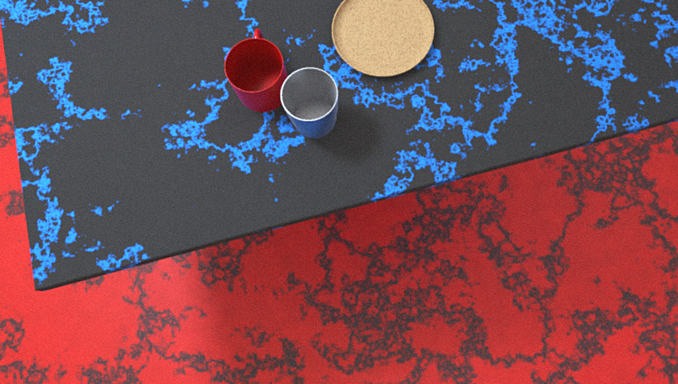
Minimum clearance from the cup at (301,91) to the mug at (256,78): 1.9 cm
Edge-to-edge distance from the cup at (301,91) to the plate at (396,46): 7.5 cm
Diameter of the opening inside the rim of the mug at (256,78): 9.8 cm
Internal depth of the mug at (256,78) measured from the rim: 9.0 cm
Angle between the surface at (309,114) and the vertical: 90°
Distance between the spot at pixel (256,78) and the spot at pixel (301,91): 10.7 cm
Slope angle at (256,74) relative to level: 0°
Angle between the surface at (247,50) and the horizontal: 89°
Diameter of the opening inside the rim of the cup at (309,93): 9.0 cm
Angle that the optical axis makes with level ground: 76°
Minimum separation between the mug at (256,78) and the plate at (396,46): 10.2 cm
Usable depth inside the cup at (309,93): 10.9 cm
